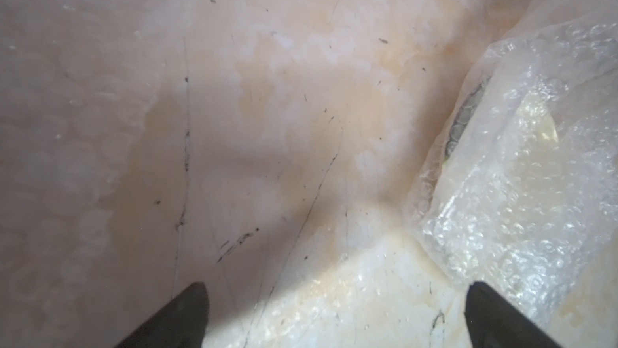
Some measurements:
From the viewpoint of this photo, the bubble wrap near (523, 198) is 16.5cm away.
The off-center distance of the bubble wrap near (523, 198) from the gripper centerline is 11.7cm right.
